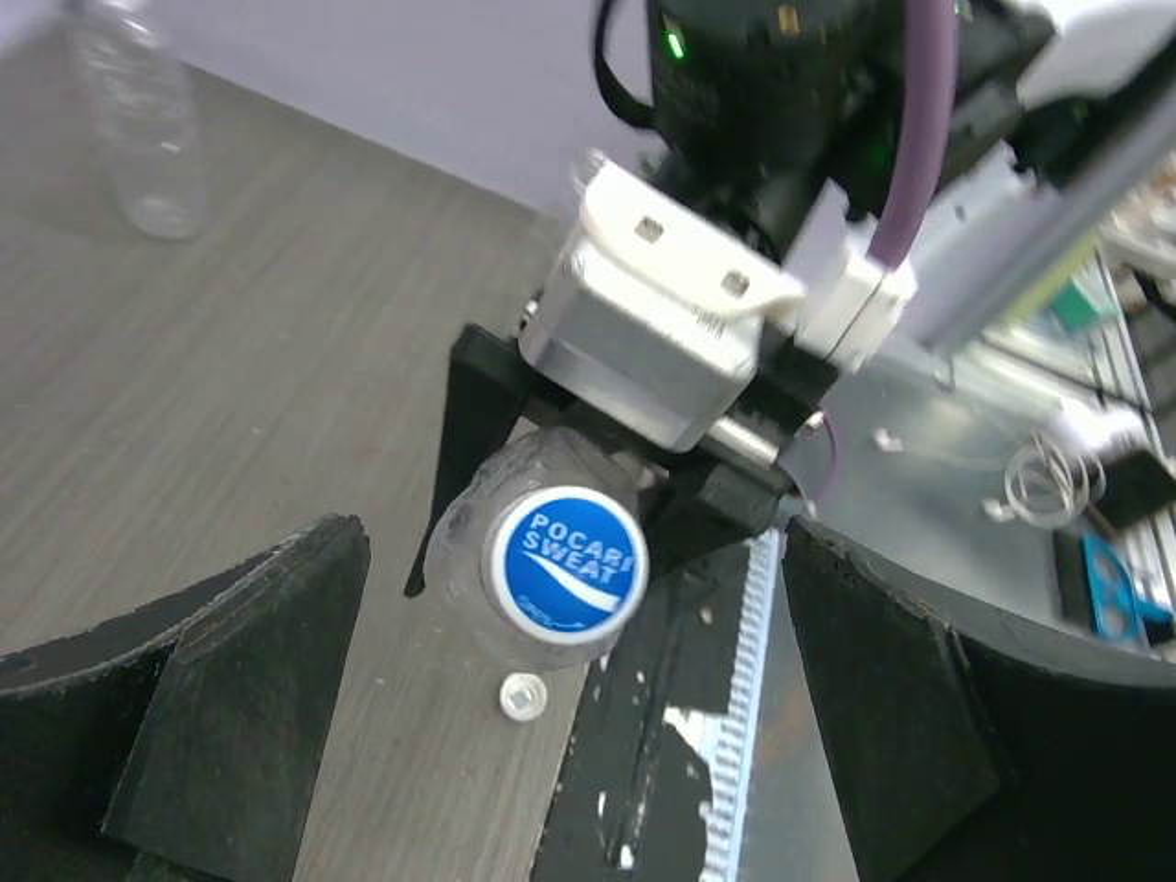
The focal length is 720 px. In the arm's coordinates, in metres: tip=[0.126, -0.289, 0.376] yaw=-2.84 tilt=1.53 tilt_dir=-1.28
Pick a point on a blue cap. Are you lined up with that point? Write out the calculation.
Blue cap: at (570, 555)
Where the gripper would land if it went straight down: (573, 533)
Offset right in the image ≈ -0.004 m
Offset up in the image ≈ -0.011 m
Image right, in the arm's axes = (cos(yaw), sin(yaw)) = (cos(-2.84), sin(-2.84)) = (-0.955, -0.297)
Image up, in the arm's axes = (-sin(yaw), cos(yaw)) = (0.297, -0.955)
Move = offset right × image right + offset up × image up = -0.004 × (-0.955, -0.297) + (-0.011) × (0.297, -0.955) = (0.001, 0.012) m
Target = tip + move = (0.126, -0.289) + (0.001, 0.012) = (0.127, -0.277) m
Distance to move = √(0.001² + 0.012²) = 0.012 m
Lined up (within 0.02 m)? 0.012 < 0.02, so yes
